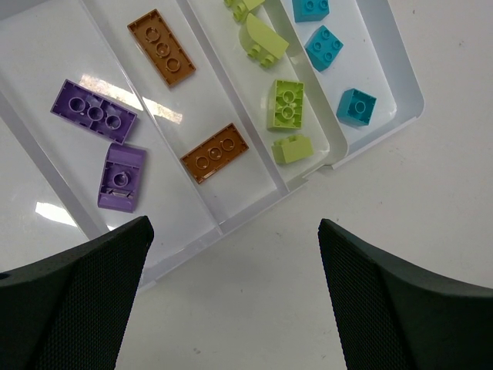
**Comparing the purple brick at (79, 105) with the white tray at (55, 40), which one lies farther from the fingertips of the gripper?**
white tray

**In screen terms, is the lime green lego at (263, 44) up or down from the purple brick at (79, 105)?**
up

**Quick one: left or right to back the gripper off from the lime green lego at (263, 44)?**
left

